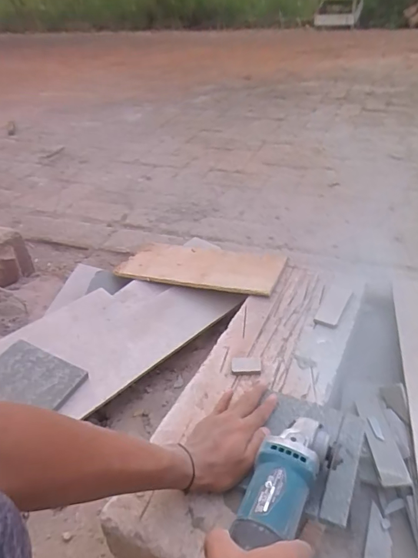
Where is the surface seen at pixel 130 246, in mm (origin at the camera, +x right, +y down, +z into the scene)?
(-205, -85, 1104)

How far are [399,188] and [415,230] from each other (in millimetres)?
230

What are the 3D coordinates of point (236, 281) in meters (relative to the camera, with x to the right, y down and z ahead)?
(0.056, 0.006, 0.841)

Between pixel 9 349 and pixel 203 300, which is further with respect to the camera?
pixel 203 300

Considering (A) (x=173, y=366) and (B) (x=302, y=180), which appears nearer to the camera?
(A) (x=173, y=366)

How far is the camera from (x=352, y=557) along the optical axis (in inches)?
20.40

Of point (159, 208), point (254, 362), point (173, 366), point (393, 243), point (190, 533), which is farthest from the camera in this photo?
point (159, 208)

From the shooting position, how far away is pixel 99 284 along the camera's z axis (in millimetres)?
891

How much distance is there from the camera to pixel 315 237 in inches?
42.64

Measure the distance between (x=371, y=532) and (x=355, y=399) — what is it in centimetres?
18.2

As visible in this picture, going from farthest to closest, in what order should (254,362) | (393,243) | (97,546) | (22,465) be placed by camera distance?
(393,243) > (254,362) > (97,546) > (22,465)

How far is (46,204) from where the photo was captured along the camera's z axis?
4.429 feet

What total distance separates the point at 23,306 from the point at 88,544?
518 mm

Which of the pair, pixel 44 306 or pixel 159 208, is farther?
pixel 159 208

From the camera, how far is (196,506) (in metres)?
0.486

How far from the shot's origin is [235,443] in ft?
1.607

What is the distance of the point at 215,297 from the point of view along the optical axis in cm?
83.1

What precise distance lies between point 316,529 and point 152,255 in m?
0.643

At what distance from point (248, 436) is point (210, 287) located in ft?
1.244

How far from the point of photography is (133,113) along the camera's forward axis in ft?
7.216

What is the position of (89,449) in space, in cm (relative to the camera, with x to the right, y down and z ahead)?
(-10.2, 14.6, 36.0)

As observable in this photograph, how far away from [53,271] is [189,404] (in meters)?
0.647

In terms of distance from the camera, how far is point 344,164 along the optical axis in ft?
4.770
